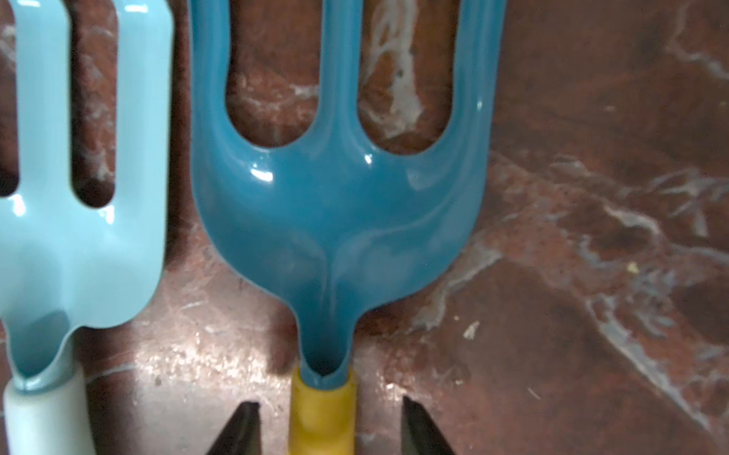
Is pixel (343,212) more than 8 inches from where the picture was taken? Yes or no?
No
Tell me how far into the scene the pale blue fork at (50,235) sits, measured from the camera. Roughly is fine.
3 inches
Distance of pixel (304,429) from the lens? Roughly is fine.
4 inches
